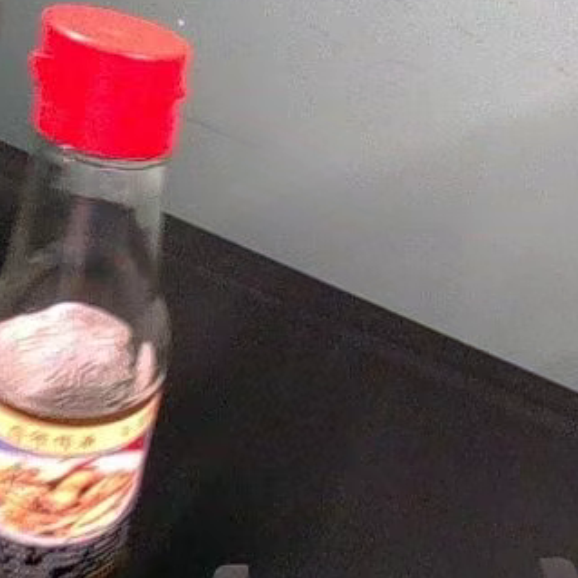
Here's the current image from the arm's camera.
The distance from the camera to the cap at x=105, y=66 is thirteen centimetres.
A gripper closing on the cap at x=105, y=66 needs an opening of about three centimetres.
